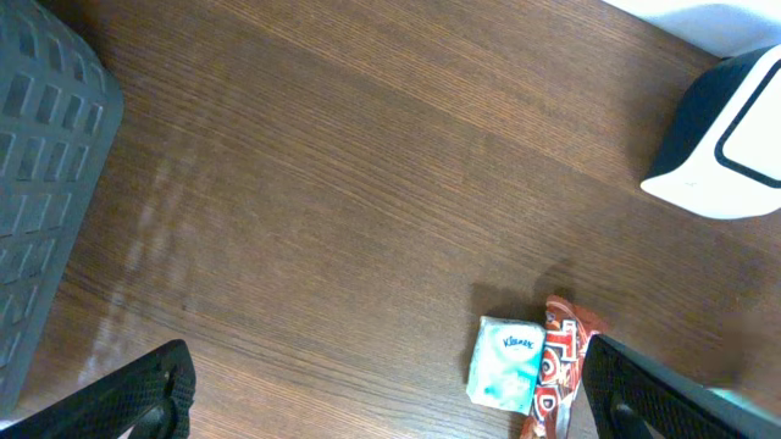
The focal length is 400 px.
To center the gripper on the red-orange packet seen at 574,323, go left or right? Right, judging by the image.
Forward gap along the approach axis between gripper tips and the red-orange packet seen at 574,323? The red-orange packet seen at 574,323: 19.2 cm.
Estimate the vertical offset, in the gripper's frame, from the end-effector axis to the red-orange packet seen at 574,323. You'd move 15.4 cm down.
